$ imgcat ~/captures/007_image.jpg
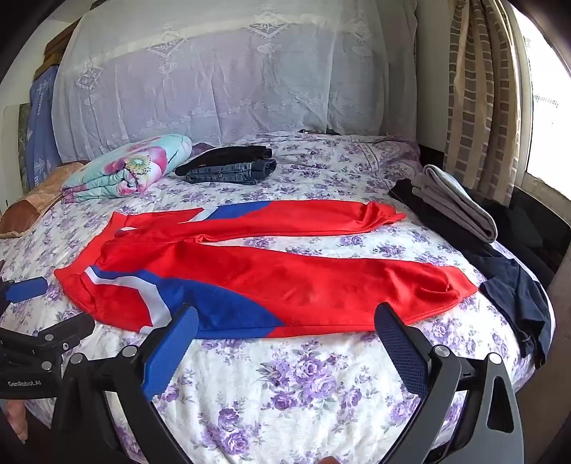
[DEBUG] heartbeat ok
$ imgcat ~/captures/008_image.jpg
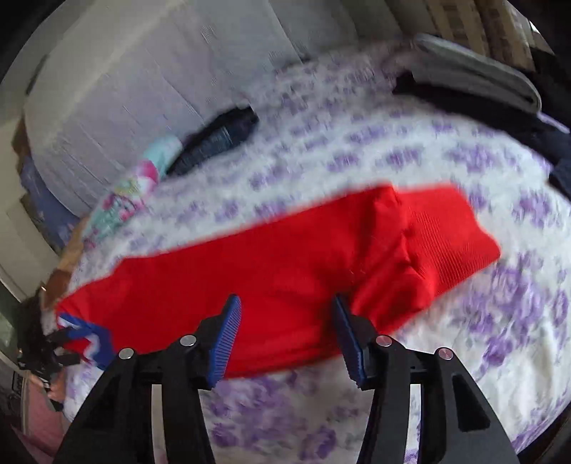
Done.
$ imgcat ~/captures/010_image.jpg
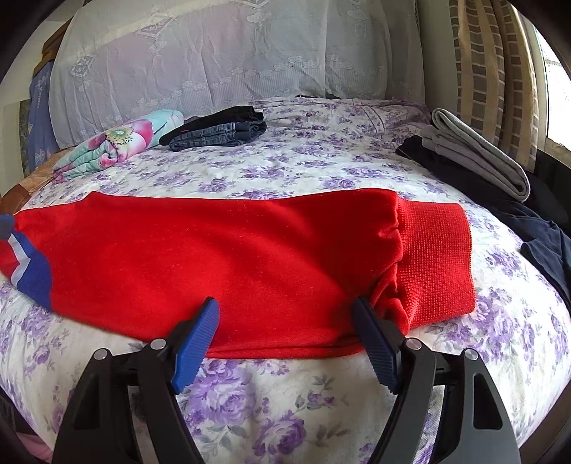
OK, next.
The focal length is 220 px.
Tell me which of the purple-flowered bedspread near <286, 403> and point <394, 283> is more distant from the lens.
point <394, 283>
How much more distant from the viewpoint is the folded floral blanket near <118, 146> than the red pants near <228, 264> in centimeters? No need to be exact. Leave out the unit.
29
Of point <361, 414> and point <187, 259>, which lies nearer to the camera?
point <361, 414>
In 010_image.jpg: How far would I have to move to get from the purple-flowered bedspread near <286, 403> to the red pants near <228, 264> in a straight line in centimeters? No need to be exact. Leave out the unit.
9
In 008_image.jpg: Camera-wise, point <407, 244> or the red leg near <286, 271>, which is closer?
point <407, 244>
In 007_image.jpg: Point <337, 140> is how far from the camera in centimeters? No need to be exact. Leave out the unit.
79
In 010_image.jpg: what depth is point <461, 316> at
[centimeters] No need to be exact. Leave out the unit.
10
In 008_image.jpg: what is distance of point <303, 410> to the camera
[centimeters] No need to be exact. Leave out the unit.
9
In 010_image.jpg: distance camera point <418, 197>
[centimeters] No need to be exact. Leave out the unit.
24
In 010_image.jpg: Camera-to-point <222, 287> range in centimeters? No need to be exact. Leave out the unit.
12
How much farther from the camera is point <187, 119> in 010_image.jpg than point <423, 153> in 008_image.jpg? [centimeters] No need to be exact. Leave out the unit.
56
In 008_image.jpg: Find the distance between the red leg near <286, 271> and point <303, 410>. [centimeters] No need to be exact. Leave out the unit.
9
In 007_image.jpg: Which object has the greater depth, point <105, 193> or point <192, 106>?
point <192, 106>
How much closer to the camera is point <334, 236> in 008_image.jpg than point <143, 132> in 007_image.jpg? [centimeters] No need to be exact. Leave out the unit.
62
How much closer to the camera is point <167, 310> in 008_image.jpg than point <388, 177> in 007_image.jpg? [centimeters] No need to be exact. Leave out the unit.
56
